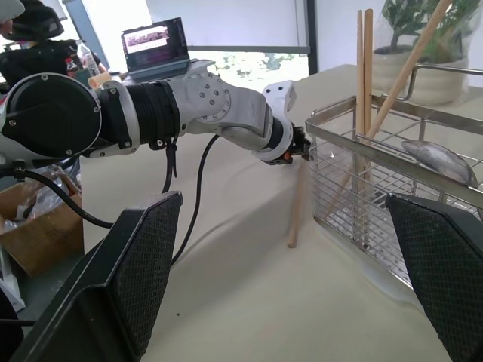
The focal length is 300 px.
need width of the metal spoon -> 1.6 cm
For this image, determine the depth of the laptop. -> 134.8 cm
camera to the metal spoon distance pls -> 18.6 cm
